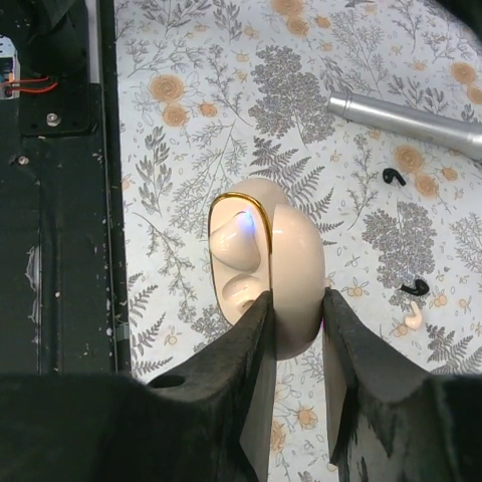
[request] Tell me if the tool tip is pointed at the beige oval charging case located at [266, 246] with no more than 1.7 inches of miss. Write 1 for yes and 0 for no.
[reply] 1
